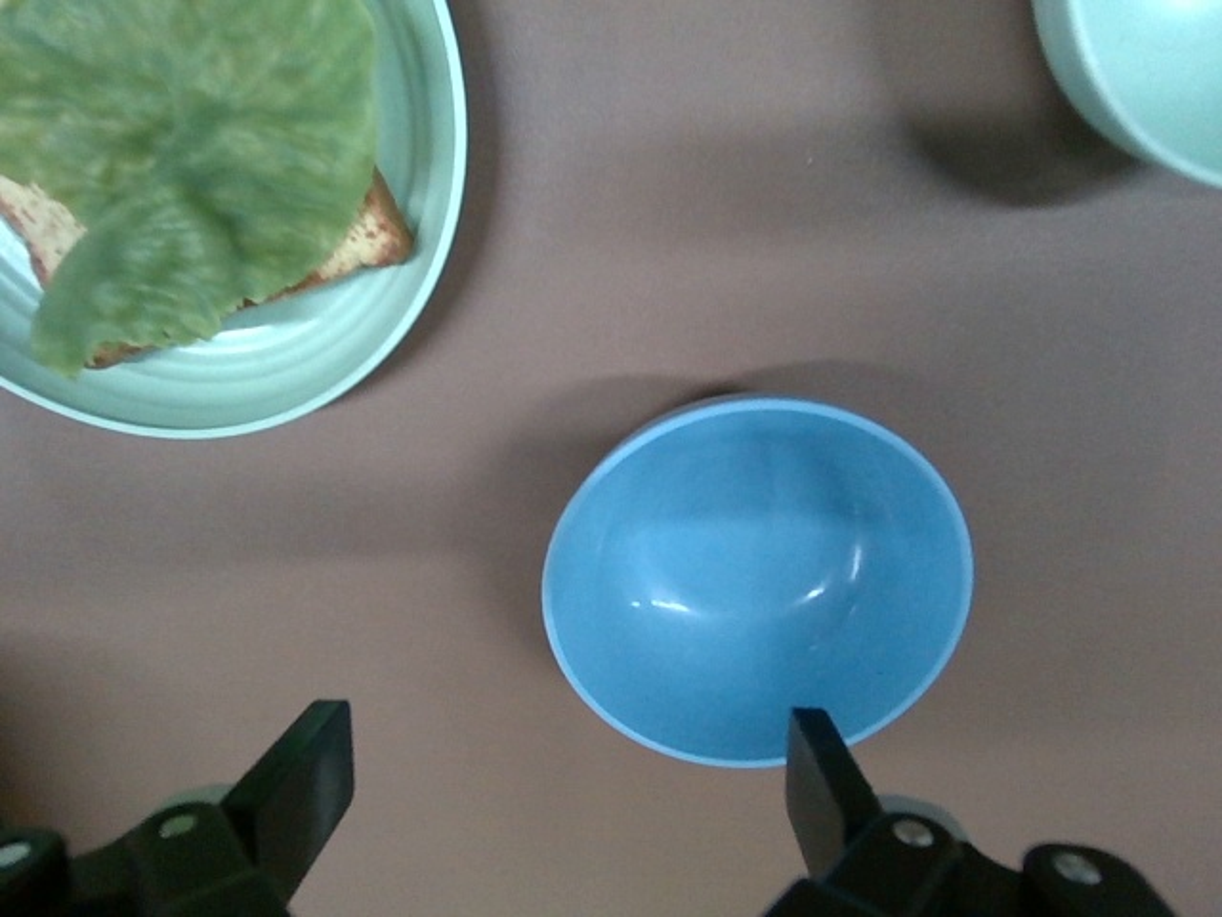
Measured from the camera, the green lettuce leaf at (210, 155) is 21 centimeters away.
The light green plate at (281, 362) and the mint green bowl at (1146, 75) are 28 centimeters apart.
